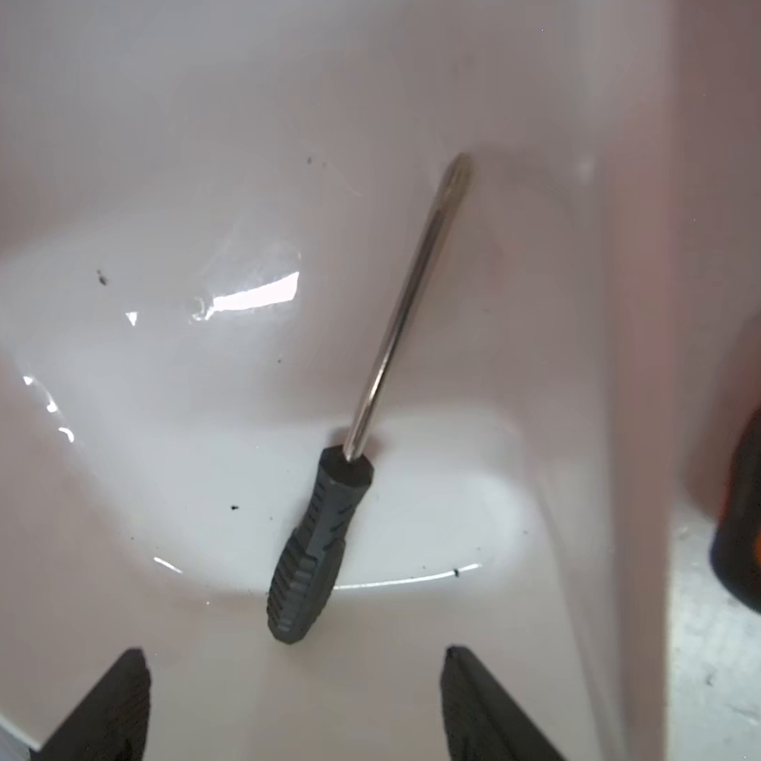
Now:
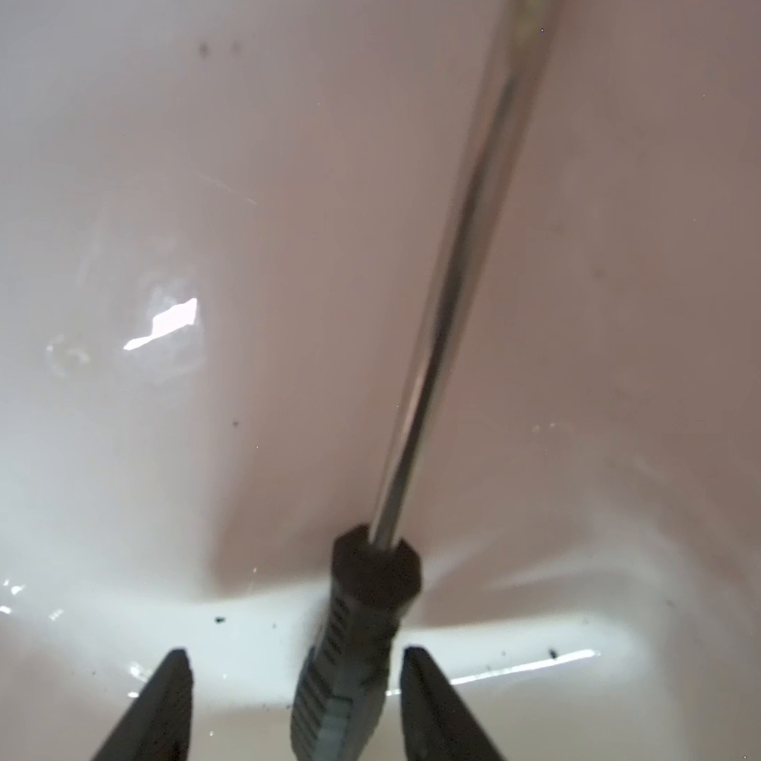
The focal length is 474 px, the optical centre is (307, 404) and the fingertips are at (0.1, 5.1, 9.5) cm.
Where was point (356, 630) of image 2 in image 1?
[328, 504]
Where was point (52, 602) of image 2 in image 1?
[122, 473]
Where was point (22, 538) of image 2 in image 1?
[120, 420]
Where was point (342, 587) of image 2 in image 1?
[325, 474]
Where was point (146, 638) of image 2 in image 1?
[178, 517]
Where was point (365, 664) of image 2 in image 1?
[329, 532]
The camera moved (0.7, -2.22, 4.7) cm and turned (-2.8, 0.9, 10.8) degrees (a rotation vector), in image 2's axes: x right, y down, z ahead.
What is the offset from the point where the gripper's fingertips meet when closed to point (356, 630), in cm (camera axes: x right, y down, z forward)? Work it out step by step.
In image 1: (328, 504)
Lens distortion: small
Without the rotation = (328, 504) rotated by (2.8, -0.9, -10.8) degrees = (336, 475)
Disparity in y = 475 - 630 = -155 px
Pixels from centre = 475 - 404 = 71 px
Depth = (focal length * move down - pixels from centre * move ahead) / disparity = (474 * (-2.22) - 71 * 4.7) / (-155) = (-1052.28 - 333.7) / (-155) = -1385.98 / (-155) = 8.9 cm
Right of the camera ≈ 0.9 cm
Down from the camera ≈ 4.0 cm
Offset = (right, down, depth) - fingertips = (0.9, 4.0, 8.9) - (0.1, 5.1, 9.5) = (0.8, -1.1, -0.6) cm
Would closing now pinch that exact spot? maybe
